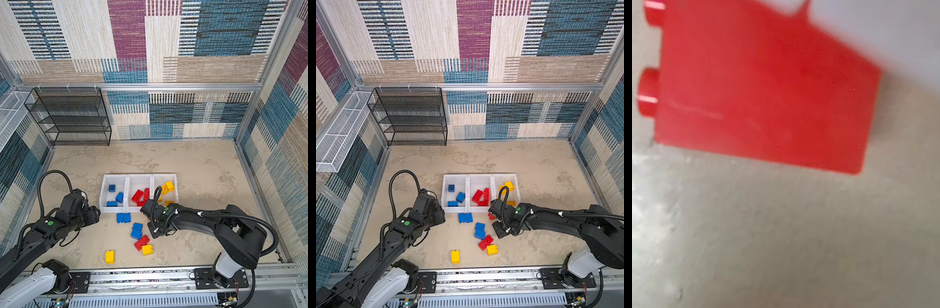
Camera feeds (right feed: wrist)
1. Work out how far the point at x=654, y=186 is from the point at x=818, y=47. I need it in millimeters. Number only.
48
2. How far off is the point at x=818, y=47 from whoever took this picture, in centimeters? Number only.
7.4
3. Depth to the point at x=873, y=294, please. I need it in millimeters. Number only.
98
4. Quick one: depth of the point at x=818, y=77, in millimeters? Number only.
75
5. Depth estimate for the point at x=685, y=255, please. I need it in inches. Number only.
3.7
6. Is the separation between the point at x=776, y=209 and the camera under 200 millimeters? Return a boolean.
true
